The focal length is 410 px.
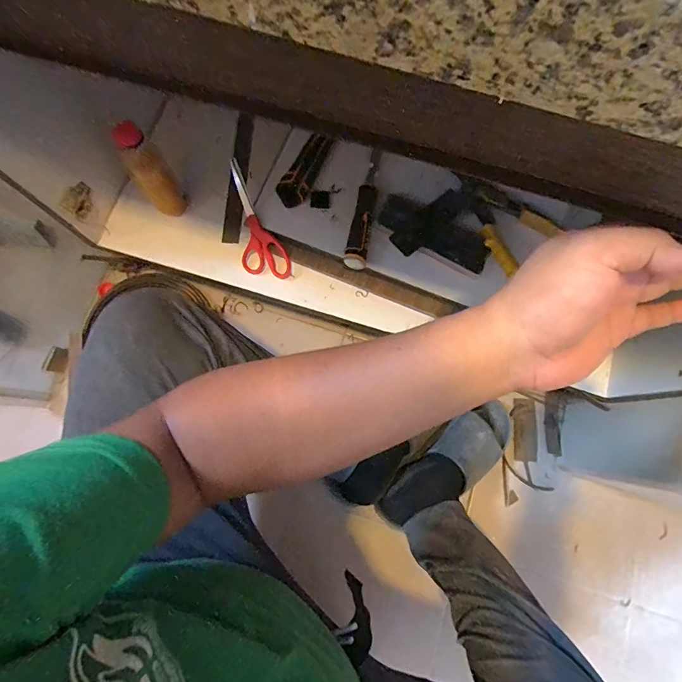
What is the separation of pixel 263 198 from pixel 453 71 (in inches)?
20.77

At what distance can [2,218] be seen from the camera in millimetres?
845

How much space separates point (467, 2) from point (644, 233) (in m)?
0.145

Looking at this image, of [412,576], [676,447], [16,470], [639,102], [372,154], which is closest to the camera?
[639,102]

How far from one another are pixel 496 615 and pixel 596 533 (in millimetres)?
349

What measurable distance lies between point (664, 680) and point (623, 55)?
37.68 inches

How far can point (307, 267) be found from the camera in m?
0.651

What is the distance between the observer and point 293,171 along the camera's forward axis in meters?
0.635

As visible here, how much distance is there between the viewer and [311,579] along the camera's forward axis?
706mm

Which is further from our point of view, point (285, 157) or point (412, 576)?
point (412, 576)

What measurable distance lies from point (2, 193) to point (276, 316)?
58.2cm

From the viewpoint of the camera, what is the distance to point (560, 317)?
212 millimetres

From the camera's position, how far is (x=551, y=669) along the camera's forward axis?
0.434 m

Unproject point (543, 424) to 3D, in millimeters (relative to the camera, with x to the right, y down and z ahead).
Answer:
(377, 155, 757)

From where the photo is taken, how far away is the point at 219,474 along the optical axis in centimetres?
26.7

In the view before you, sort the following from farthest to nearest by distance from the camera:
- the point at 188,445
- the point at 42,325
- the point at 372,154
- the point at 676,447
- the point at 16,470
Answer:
the point at 42,325, the point at 372,154, the point at 676,447, the point at 188,445, the point at 16,470

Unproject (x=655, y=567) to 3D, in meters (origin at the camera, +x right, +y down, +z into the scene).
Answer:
(0.554, 0.399, 0.716)

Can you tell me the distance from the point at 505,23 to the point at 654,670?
96.8 centimetres

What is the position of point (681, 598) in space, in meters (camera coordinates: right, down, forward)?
(0.587, 0.443, 0.698)

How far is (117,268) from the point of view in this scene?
81.5cm

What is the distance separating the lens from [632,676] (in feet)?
2.210

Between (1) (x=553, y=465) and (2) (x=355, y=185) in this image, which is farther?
(1) (x=553, y=465)

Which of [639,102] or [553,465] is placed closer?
[639,102]
